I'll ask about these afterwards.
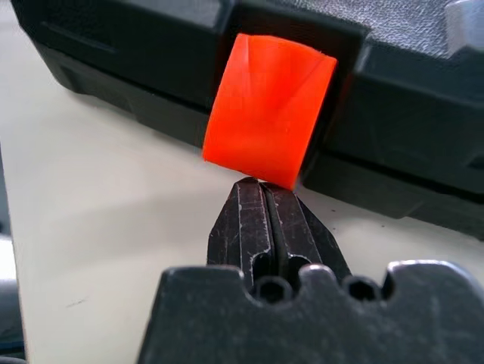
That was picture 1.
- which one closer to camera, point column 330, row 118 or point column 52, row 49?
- Point column 330, row 118
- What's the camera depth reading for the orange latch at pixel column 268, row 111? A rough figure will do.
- About 8 cm
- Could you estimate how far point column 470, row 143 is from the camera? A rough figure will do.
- About 8 cm
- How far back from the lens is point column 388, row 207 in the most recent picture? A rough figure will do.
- About 12 cm
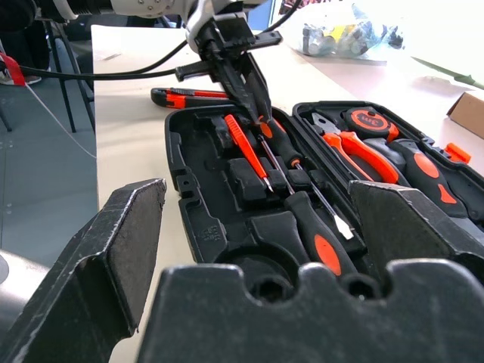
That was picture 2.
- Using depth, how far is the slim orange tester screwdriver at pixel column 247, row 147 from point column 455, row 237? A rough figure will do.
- About 23 cm
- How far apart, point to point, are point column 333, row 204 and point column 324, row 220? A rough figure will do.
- About 2 cm
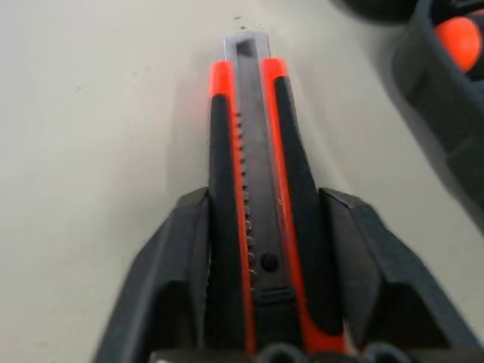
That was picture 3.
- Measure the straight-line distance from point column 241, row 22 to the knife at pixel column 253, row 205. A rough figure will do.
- About 10 cm
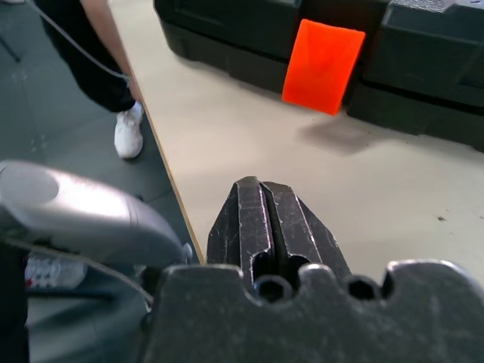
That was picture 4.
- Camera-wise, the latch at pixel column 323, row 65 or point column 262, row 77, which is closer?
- The latch at pixel column 323, row 65
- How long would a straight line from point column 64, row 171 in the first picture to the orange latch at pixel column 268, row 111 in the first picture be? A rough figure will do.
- About 10 cm
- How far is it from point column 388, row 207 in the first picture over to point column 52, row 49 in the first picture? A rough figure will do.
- About 15 cm
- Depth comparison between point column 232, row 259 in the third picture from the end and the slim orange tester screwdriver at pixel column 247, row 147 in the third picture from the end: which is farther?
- The slim orange tester screwdriver at pixel column 247, row 147 in the third picture from the end
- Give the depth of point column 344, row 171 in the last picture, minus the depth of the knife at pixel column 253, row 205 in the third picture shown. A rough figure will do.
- 8 cm
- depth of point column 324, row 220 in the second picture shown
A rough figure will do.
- About 24 cm
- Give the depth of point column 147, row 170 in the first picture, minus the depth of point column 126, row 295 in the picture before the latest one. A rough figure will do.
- 8 cm
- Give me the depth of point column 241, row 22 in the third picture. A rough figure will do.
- About 14 cm
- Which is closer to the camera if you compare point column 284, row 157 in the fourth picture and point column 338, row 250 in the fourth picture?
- Point column 338, row 250 in the fourth picture
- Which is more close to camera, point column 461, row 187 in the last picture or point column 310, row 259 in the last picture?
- Point column 310, row 259 in the last picture
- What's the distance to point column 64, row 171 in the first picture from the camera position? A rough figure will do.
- About 13 cm
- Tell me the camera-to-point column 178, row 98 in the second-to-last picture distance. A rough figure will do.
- About 12 cm
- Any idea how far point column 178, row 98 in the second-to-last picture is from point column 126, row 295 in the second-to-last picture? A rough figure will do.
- About 8 cm
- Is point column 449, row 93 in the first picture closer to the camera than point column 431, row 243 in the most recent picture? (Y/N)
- Y
